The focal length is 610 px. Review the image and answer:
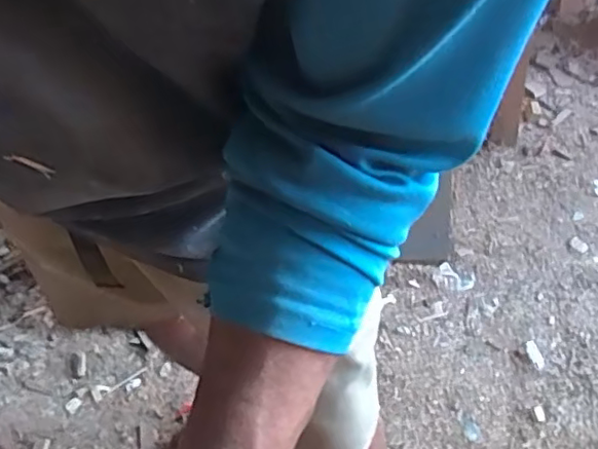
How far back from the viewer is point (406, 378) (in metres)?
1.12

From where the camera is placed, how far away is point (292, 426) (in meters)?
0.29

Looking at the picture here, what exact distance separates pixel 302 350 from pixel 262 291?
34 mm

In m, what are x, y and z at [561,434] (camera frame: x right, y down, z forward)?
(0.471, 0.378, 1.008)

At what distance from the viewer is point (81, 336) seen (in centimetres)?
126.1

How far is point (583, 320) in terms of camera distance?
3.827 feet

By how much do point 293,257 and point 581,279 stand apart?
1.12 metres

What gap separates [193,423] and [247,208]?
0.361ft

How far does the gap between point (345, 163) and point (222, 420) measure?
5.28 inches

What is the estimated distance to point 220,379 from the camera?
0.979 ft

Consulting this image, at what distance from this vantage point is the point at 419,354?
1.16 metres

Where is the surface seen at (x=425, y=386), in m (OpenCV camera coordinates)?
(0.243, 0.312, 1.111)

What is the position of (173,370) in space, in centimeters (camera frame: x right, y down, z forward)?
(-23.6, 28.6, 118.8)

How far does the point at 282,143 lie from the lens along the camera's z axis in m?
0.30

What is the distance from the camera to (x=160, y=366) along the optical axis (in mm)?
1201

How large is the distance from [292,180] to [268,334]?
0.07 metres

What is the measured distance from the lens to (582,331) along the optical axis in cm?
115.0
